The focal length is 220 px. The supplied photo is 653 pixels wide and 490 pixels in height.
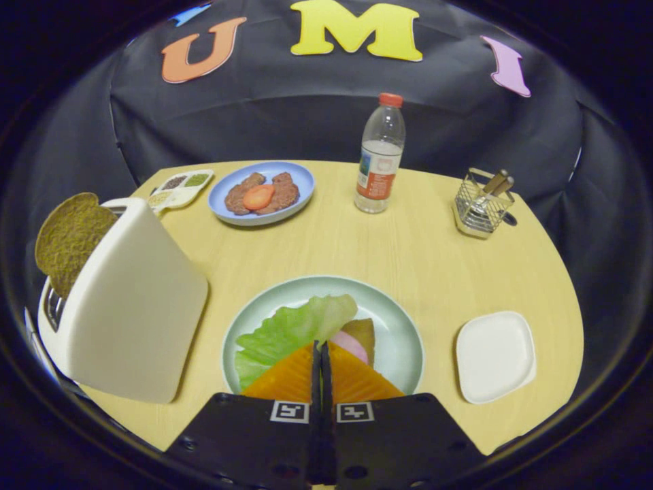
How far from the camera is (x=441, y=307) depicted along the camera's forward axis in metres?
0.26

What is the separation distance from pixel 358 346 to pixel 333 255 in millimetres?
160

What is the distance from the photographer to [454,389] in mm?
174

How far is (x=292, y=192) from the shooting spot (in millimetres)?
390

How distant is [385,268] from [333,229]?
0.364ft

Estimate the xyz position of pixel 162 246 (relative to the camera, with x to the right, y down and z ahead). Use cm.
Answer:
(-15.2, 0.0, 16.1)

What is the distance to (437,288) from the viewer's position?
0.28 meters

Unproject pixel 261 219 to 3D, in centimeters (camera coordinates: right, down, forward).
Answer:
(-10.0, -4.5, 32.6)

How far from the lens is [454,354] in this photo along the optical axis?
0.21m

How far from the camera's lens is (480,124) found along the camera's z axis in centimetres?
43.9

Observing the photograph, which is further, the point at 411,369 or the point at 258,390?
the point at 411,369

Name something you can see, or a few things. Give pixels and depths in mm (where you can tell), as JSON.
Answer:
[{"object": "toaster", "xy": [129, 309]}, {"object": "leafy greens", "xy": [286, 333]}, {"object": "plate", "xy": [396, 327], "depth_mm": 220}, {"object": "bread slice", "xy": [69, 239]}]

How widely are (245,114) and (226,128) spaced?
8.5cm

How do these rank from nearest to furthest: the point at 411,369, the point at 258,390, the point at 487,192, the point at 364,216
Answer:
the point at 258,390 → the point at 411,369 → the point at 487,192 → the point at 364,216

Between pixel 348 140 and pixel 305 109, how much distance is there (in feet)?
0.55

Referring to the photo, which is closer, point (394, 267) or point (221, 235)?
point (394, 267)

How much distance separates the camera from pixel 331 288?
0.25 metres

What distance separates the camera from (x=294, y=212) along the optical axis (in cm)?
37.9
